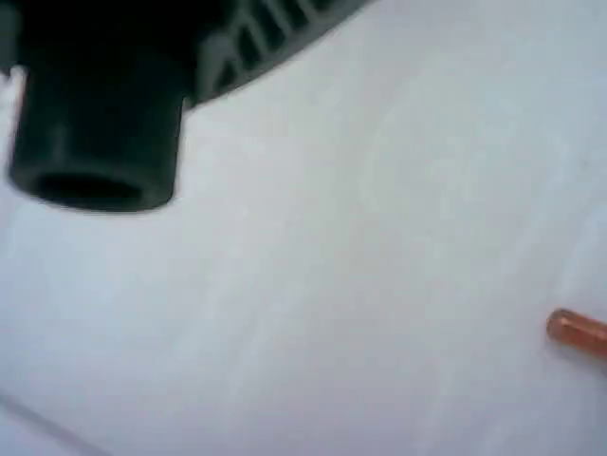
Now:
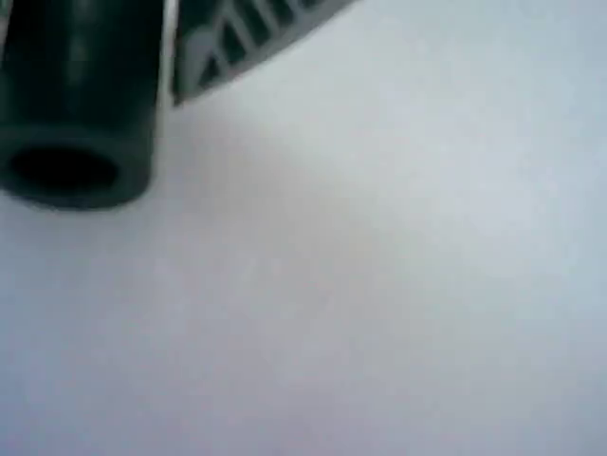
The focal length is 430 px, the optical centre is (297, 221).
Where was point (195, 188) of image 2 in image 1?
[164, 214]
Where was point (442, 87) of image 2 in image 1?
[278, 136]
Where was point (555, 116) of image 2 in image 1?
[338, 138]
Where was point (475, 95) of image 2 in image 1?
[295, 137]
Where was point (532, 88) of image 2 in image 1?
[321, 128]
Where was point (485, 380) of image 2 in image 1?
[360, 302]
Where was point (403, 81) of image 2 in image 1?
[258, 137]
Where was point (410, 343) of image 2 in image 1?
[306, 286]
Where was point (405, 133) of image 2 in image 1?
[267, 162]
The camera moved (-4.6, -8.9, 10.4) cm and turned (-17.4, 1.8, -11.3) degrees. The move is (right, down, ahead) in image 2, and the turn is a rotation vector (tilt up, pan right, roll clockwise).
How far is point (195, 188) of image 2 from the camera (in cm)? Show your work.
Same point in image 1: (164, 214)
Lens distortion: small
Without the rotation = (164, 214) rotated by (17.4, -1.8, 11.3) degrees = (158, 48)
Parallax in y = 48 - 188 = -140 px
Pixels from centre = 48 - 221 = -173 px
Depth = (focal length * move down - pixels from centre * move ahead) / parallax = (430 * (-8.9) - (-173) * 10.4) / (-140) = (-3827 - (-1799.2)) / (-140) = -2027.8 / (-140) = 14.5 cm
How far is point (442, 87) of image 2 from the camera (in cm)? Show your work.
Same point in image 1: (278, 136)
Lens distortion: small
Without the rotation = (278, 136) rotated by (17.4, -1.8, 11.3) degrees = (294, -16)
Parallax in x = 294 - 442 = -148 px
Pixels from centre = 294 - 297 = -3 px
Depth = (focal length * move right - pixels from centre * move ahead) / parallax = (430 * (-4.6) - (-3) * 10.4) / (-148) = (-1978 - (-31.2)) / (-148) = -1946.8 / (-148) = 13.2 cm
